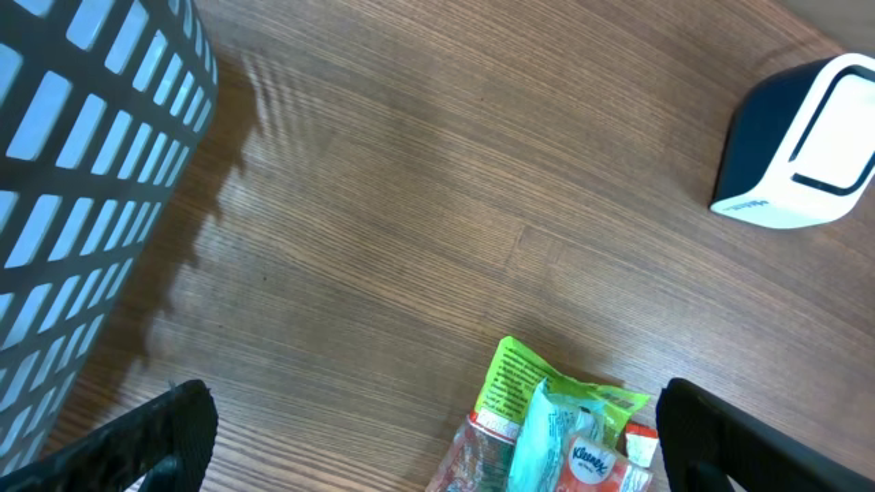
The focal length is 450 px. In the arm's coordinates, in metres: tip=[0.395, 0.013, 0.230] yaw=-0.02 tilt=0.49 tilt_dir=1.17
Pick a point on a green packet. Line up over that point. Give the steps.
Green packet: at (517, 368)
Going straight down, the gripper lands at: (373, 289)
Error right in the picture: about 0.108 m
Error up in the picture: about -0.058 m
Picture right, in the arm's axes = (cos(yaw), sin(yaw)) = (cos(-0.02), sin(-0.02)) = (1.000, -0.020)
Picture up, in the arm's axes = (-sin(yaw), cos(yaw)) = (0.020, 1.000)
Move = error right * picture right + error up * picture up = 0.108 * (1.000, -0.020) + (-0.058) * (0.020, 1.000) = (0.107, -0.060) m
Target = tip + move = (0.395, 0.013) + (0.107, -0.060) = (0.502, -0.047) m
Length of the move = sqrt(0.107^2 + (-0.060)^2) = 0.123 m
Lined up to begin with (within 0.02 m)? 0.123 >= 0.02, so no
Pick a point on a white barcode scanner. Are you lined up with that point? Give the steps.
White barcode scanner: at (797, 166)
Going straight down, the gripper lands at: (373, 289)
Error right in the picture: about 0.308 m
Error up in the picture: about 0.096 m
Picture right, in the arm's axes = (cos(yaw), sin(yaw)) = (cos(-0.02), sin(-0.02)) = (1.000, -0.020)
Picture up, in the arm's axes = (-sin(yaw), cos(yaw)) = (0.020, 1.000)
Move = error right * picture right + error up * picture up = 0.308 * (1.000, -0.020) + 0.096 * (0.020, 1.000) = (0.310, 0.090) m
Target = tip + move = (0.395, 0.013) + (0.310, 0.090) = (0.705, 0.103) m
Length of the move = sqrt(0.310^2 + 0.090^2) = 0.323 m
Lined up (within 0.02 m)? 0.323 >= 0.02, so no
